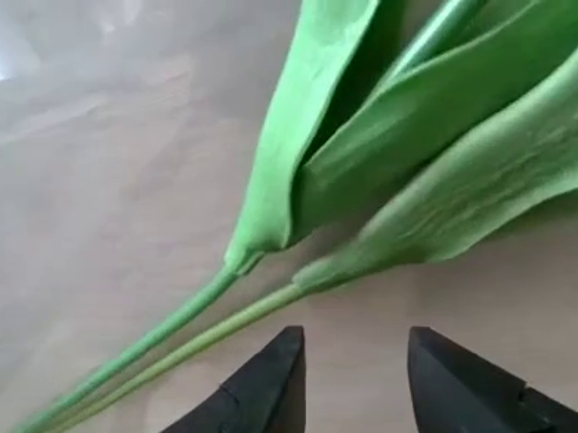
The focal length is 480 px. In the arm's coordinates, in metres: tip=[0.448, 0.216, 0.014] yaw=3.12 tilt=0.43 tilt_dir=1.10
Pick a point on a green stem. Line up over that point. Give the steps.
Green stem: at (290, 293)
Going straight down, the gripper lands at: (375, 300)
Offset right in the picture ~ -0.022 m
Offset up in the picture ~ 0.000 m
Picture right, in the arm's axes = (cos(yaw), sin(yaw)) = (cos(3.12), sin(3.12)) = (-1.000, 0.022)
Picture up, in the arm's axes = (-sin(yaw), cos(yaw)) = (-0.022, -1.000)
Move = offset right * picture right + offset up * picture up = -0.022 * (-1.000, 0.022) + 0.000 * (-0.022, -1.000) = (0.022, 0.000) m
Target = tip + move = (0.448, 0.216) + (0.022, 0.000) = (0.470, 0.216) m
Distance to move = sqrt(0.022**2 + 0.000**2) = 0.022 m
Lined up before the move (within 0.02 m)? 0.022 >= 0.02, so no
